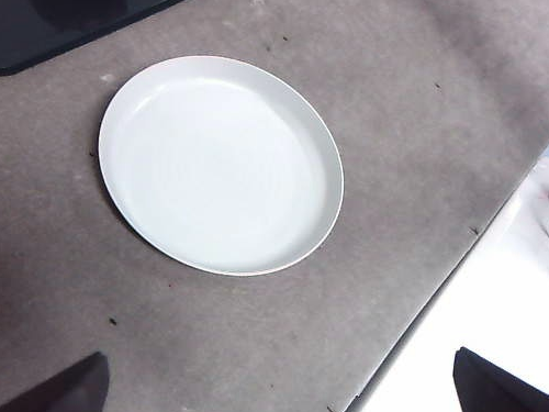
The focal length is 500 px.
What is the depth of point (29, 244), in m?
0.320
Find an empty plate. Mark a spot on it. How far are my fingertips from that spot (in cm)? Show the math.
Where the fingertips would meet: at (286, 363), depth ≈ 12.3 cm
Empty plate: at (221, 162), depth ≈ 38.9 cm
Forward = object depth − fingertip depth = 38.9 − 12.3 = 26.6 cm
Right of the fingertips ≈ -4.9 cm
Down from the fingertips ≈ -9.3 cm
Total distance = √(forward² + right² + down²) = √(26.6² + (-4.9)² + (-9.3)²) = 28.6 cm
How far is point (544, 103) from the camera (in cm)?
56.9
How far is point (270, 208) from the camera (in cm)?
38.9
